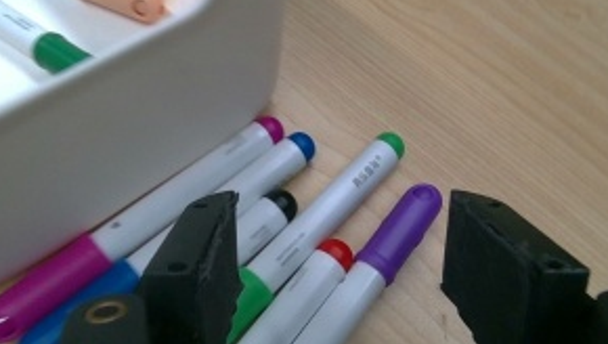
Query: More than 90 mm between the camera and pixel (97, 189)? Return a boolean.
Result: True
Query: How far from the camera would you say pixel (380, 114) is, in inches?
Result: 8.7
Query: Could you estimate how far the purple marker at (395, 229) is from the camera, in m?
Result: 0.176
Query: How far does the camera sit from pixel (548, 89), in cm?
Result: 23.7
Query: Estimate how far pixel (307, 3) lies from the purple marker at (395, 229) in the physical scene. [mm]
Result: 144
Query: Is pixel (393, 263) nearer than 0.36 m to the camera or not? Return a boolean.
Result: True
